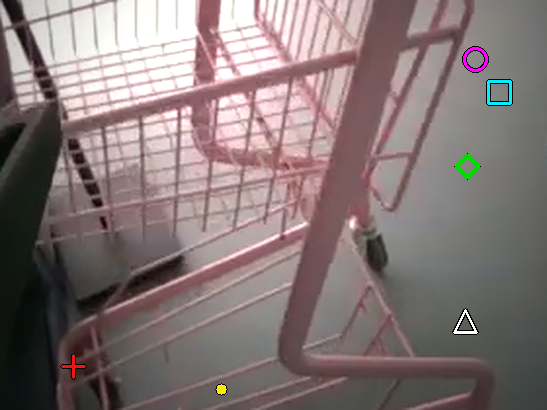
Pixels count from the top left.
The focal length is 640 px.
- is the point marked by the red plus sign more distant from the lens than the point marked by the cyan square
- no
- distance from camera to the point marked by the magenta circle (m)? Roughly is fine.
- 1.7 m
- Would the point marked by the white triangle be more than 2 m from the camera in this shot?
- no
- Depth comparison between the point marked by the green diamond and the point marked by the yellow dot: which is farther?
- the point marked by the green diamond
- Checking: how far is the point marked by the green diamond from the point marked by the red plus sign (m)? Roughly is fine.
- 0.9 m
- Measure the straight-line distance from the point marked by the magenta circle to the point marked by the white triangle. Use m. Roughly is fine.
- 0.8 m
